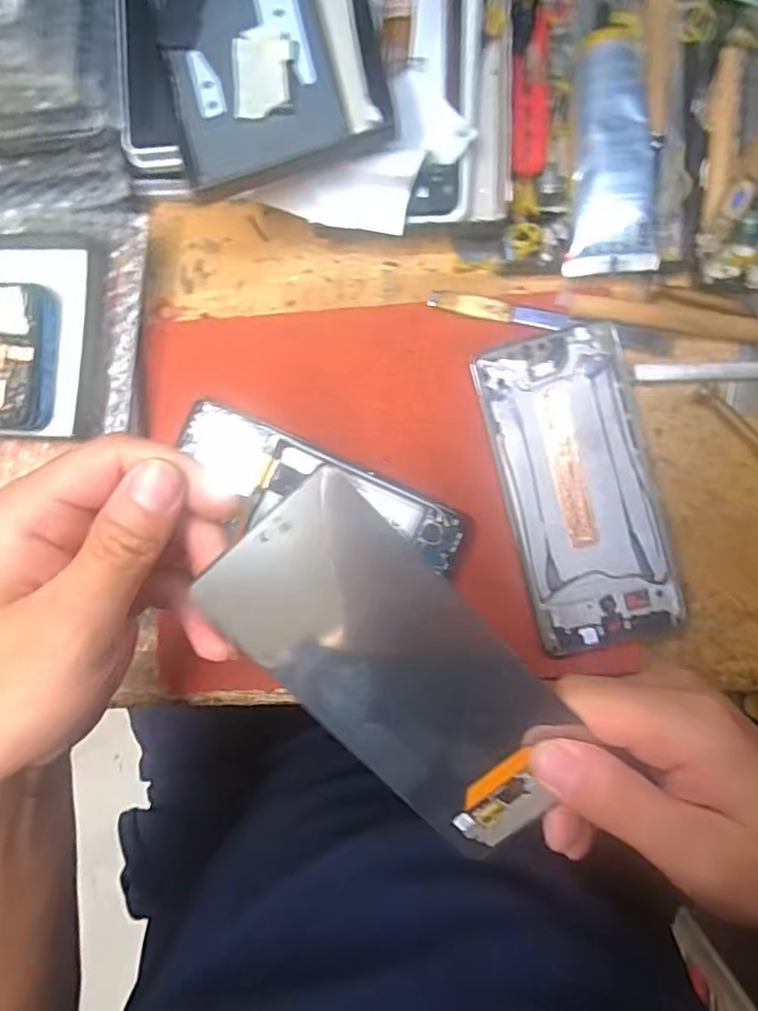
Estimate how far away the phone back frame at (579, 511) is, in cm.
30.6
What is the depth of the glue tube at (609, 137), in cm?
29.8
